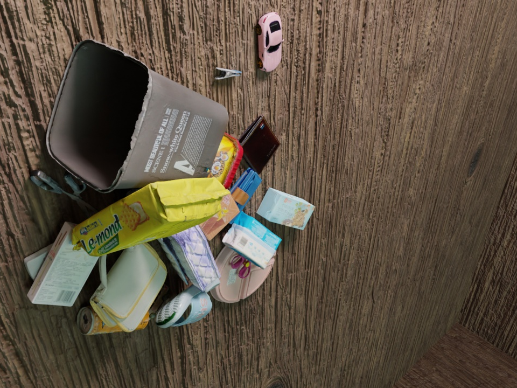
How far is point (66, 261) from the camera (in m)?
0.877
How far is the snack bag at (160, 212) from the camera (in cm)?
82.6
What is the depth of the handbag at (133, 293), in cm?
97.0
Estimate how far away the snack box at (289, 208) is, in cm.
129.8
